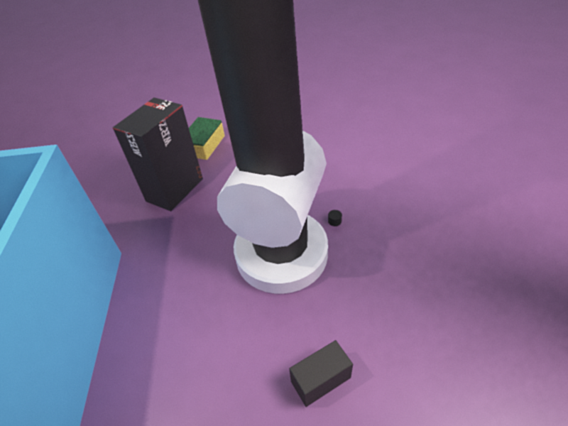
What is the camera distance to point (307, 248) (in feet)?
1.903

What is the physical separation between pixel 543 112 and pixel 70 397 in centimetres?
99.6

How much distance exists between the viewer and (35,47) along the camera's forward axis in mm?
1261

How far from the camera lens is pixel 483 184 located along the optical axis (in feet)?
2.295

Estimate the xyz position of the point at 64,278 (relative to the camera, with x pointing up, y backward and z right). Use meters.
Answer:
(-0.079, -0.466, -0.263)

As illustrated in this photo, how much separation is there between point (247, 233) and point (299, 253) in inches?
3.83

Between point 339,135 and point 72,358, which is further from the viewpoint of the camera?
point 339,135

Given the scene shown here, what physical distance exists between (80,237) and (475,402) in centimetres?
53.0

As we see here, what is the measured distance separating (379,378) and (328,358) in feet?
0.254

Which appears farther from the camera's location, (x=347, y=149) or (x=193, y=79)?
(x=193, y=79)

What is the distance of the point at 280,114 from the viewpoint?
39.3 cm

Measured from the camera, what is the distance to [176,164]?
2.211 feet

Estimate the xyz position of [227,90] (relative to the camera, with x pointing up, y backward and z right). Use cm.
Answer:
(11.9, -37.9, -5.5)

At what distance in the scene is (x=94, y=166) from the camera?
808mm

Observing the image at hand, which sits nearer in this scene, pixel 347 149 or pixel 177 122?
pixel 177 122

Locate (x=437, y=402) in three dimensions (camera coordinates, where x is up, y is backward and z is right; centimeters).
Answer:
(-22.2, -45.6, 18.0)

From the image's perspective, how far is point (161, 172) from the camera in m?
0.646

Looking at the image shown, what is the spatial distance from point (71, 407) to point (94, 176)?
0.470 meters

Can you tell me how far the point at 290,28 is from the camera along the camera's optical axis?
35.1cm

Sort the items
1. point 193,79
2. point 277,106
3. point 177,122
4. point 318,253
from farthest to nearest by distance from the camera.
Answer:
point 193,79 → point 177,122 → point 318,253 → point 277,106

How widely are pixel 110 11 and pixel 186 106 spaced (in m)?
0.827

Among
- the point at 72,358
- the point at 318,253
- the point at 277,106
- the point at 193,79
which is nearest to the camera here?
the point at 277,106

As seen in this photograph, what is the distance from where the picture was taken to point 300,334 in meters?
0.524
